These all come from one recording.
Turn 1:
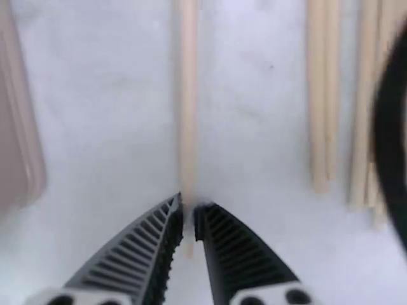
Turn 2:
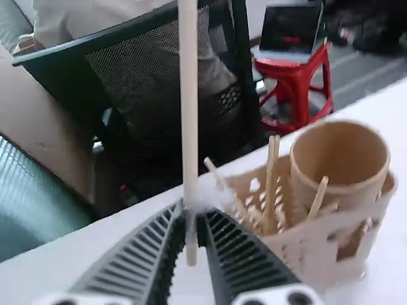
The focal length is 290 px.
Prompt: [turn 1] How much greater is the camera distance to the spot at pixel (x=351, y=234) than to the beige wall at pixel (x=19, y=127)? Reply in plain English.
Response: I'd say 3.8 cm.

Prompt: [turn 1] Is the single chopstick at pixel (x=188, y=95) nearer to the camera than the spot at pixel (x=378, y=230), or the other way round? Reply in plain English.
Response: Looks like the single chopstick at pixel (x=188, y=95).

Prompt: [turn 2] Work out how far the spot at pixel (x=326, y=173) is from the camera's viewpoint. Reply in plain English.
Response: It's about 31.4 cm away.

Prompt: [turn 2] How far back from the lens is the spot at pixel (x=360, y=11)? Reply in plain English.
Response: It's 186.8 cm away.

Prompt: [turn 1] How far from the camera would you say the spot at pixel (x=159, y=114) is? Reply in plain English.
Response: Maybe 12.8 cm.

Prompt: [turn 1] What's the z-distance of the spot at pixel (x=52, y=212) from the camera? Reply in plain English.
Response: I'd estimate 14.2 cm.

